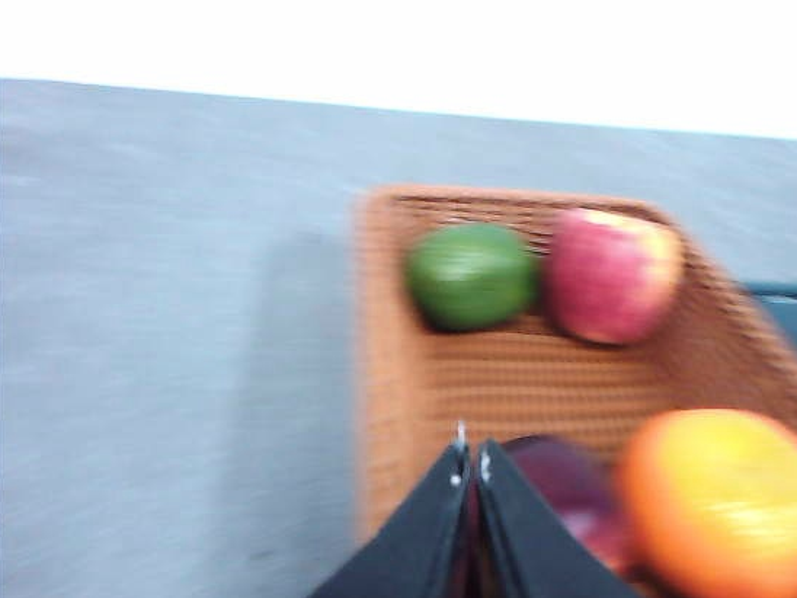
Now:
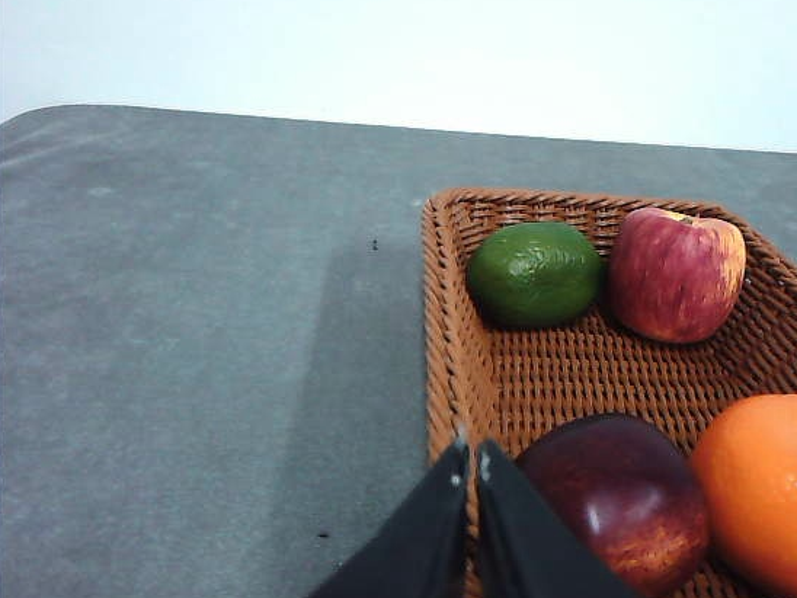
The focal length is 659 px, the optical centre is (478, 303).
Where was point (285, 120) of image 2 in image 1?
[218, 93]
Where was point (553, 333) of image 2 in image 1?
[490, 334]
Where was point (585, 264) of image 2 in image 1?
[522, 267]
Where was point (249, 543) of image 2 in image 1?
[186, 567]
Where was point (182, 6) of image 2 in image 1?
out of view
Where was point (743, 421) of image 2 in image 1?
[667, 439]
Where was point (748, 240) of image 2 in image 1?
[683, 242]
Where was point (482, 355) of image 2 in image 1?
[420, 362]
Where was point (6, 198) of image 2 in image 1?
out of view
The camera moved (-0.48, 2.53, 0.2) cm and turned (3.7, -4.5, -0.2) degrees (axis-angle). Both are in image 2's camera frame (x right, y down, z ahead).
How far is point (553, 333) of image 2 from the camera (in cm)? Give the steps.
Match in image 1: (490, 334)
Lens distortion: small
Corrected for the turn = (490, 334) rotated by (-3.7, 4.5, 0.2) degrees = (542, 377)
Parallax in y = 377 − 333 = 44 px
Pixels from centre = 377 − 303 = 74 px
Depth = (focal length × move down − pixels from centre × move ahead) ÷ parallax = (659 × 2.53 − 74 × 0.2) ÷ 44 = (1667.27 − 14.8) ÷ 44 = 1652.47 ÷ 44 = 37.6 cm
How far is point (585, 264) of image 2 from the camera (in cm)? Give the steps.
Match in image 1: (522, 267)
Lens distortion: small
Corrected for the turn = (522, 267) rotated by (-3.7, 4.5, 0.2) degrees = (574, 310)
Parallax in y = 310 − 264 = 46 px
Pixels from centre = 310 − 303 = 7 px
Depth = (focal length × move down − pixels from centre × move ahead) ÷ parallax = (659 × 2.53 − 7 × 0.2) ÷ 46 = (1667.27 − 1.4) ÷ 46 = 1665.87 ÷ 46 = 36.2 cm
